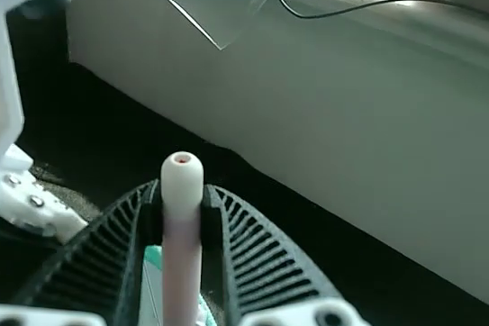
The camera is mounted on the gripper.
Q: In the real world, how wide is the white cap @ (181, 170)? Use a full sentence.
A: Measured across, the white cap @ (181, 170) comes to 1.2 centimeters.
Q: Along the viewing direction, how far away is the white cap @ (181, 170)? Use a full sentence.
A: The z-distance from the camera to the white cap @ (181, 170) is 11.8 centimeters.
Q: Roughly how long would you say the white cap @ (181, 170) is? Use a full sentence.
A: Lengthwise, the white cap @ (181, 170) comes in at around 2.0 centimeters.
